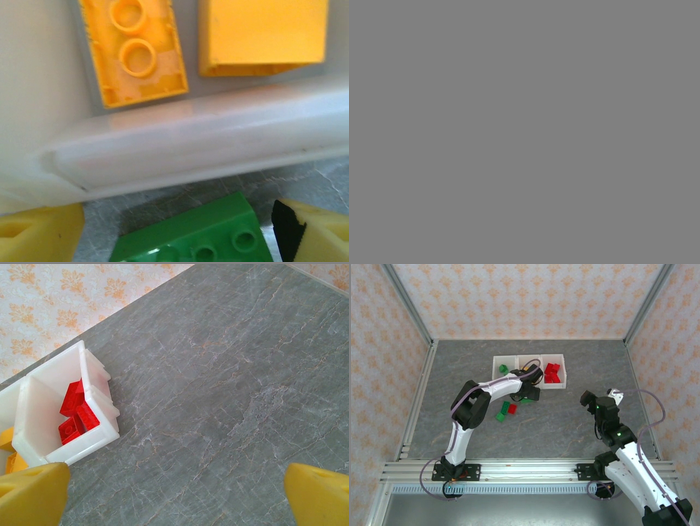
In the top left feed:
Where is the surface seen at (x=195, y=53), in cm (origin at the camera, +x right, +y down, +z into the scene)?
(1.0, -3.3, 9.1)

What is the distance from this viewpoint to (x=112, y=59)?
0.09 meters

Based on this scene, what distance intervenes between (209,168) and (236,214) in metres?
0.03

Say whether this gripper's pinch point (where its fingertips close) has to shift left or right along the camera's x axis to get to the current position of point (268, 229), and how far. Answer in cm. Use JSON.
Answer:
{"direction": "right", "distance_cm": 4.5}

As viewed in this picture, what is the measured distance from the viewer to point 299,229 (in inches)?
2.86

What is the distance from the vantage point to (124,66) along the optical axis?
80 millimetres

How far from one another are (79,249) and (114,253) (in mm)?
27

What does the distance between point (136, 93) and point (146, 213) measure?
0.188ft

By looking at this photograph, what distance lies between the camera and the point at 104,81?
8.5 cm

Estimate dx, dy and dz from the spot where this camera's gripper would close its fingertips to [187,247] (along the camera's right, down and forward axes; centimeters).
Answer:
(0.5, 1.0, -1.1)

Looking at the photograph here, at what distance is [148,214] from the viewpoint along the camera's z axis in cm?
10.3

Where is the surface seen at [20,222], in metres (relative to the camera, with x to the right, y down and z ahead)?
(-0.052, 0.031, 0.073)

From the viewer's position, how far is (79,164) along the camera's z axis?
61 millimetres

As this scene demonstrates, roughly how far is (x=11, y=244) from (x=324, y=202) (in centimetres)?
12.4

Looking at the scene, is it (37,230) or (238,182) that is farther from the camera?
(238,182)

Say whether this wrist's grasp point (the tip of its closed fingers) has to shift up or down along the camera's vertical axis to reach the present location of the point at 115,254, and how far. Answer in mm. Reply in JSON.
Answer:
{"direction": "down", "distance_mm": 17}

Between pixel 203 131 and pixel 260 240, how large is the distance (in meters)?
0.05

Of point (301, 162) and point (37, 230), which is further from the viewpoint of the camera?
point (301, 162)

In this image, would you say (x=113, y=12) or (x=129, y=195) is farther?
(x=129, y=195)

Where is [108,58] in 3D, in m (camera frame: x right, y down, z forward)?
(-0.025, -0.029, 0.086)

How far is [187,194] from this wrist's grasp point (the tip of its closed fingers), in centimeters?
1.1

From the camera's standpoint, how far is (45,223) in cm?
7.2

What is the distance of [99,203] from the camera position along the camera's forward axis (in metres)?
0.10

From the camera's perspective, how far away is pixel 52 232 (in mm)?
76

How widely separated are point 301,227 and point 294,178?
3.1cm
